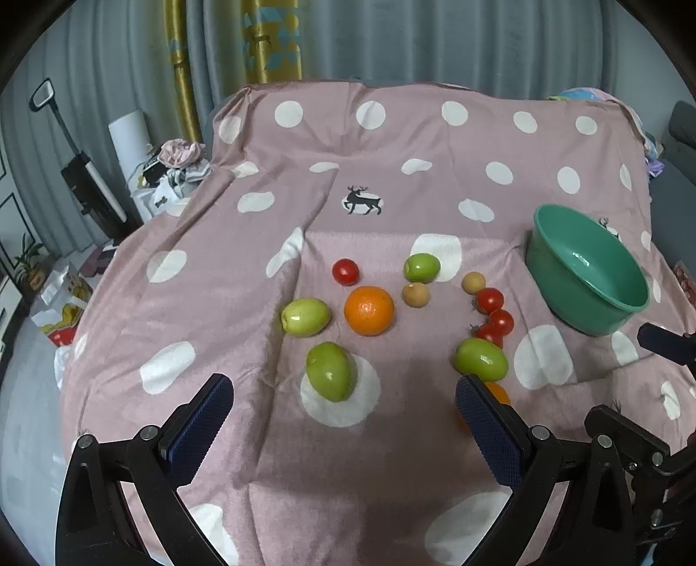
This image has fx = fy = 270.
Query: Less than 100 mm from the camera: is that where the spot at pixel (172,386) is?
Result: No.
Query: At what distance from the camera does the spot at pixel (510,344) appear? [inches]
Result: 9.3 in.
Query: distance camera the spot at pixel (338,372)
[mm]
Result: 200 mm.
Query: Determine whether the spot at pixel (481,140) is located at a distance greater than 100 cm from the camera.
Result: No.
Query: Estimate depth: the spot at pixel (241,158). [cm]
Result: 54.0 cm.
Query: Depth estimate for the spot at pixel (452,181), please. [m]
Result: 0.470 m.
